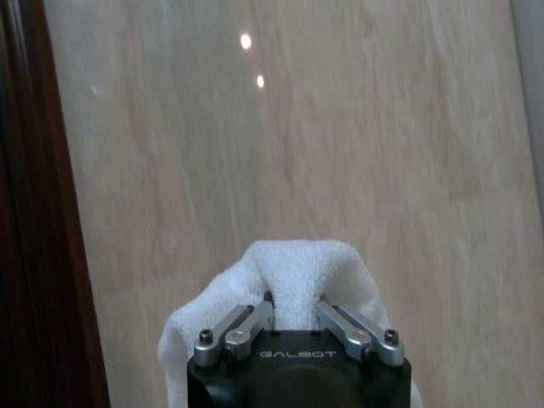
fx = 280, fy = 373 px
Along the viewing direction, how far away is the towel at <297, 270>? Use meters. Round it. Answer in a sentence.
From the lens, the towel at <297, 270> is about 0.20 meters away.
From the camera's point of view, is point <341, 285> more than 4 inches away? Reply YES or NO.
YES.
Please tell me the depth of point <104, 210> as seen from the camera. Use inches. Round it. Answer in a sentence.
Looking through the camera, point <104, 210> is about 14 inches away.
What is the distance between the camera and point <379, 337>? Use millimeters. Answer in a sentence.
Along the camera's viewing axis, point <379, 337> is 138 millimeters out.
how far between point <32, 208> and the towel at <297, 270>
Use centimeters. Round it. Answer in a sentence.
Measured in 3D, the distance from point <32, 208> to the towel at <297, 270> is 33 centimeters.
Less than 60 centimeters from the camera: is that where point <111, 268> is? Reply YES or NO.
YES.
